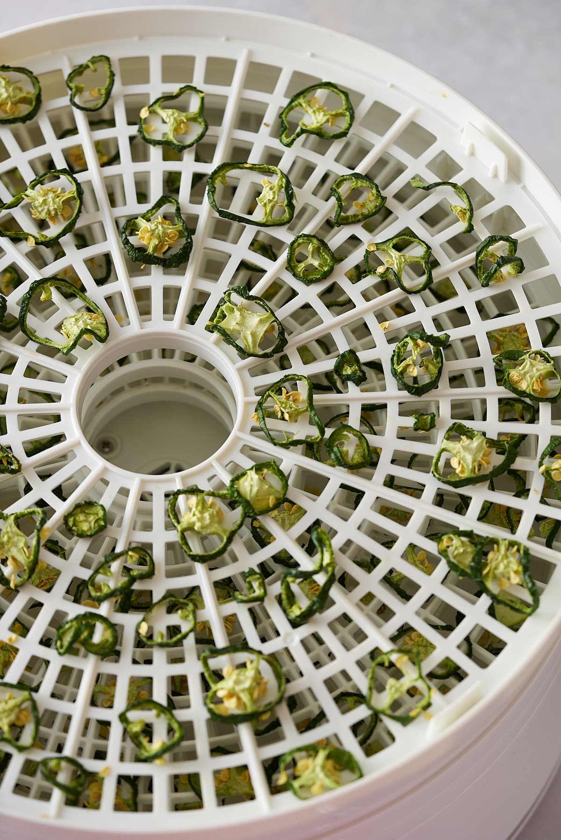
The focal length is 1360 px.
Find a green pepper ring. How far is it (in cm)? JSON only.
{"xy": [253, 169], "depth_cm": 52.5}
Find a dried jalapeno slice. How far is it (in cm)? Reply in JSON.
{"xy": [309, 582], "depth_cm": 48.2}
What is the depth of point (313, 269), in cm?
52.1
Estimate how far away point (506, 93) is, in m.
0.685
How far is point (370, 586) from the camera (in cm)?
47.9
